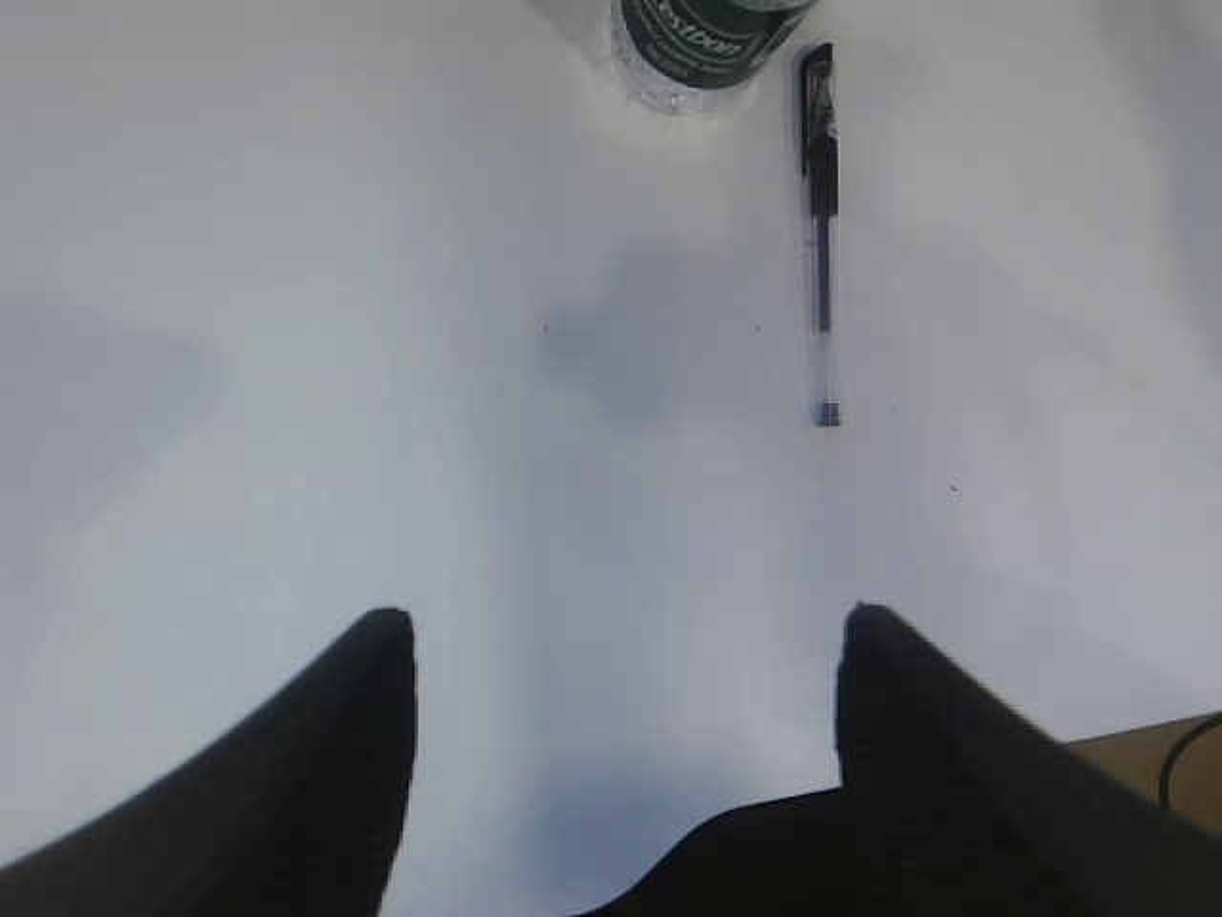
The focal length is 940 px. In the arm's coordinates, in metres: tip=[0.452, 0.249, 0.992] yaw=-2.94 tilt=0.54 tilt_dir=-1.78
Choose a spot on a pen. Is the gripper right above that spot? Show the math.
Pen: pixel (820, 230)
Spot straight below the gripper: (476, 590)
Error right in the picture: about 0.132 m
Error up in the picture: about 0.140 m
Picture right, in the arm's axes = (cos(yaw), sin(yaw)) = (cos(-2.94), sin(-2.94)) = (-0.980, -0.200)
Picture up, in the arm's axes = (-sin(yaw), cos(yaw)) = (0.200, -0.980)
Move = error right * picture right + error up * picture up = 0.132 * (-0.980, -0.200) + 0.140 * (0.200, -0.980) = (-0.101, -0.164) m
Goal = tip + move = (0.452, 0.249) + (-0.101, -0.164) = (0.351, 0.085) m
Length of the move = sqrt((-0.101)^2 + (-0.164)^2) = 0.193 m
Lined up (within 0.02 m)? 0.193 >= 0.02, so no
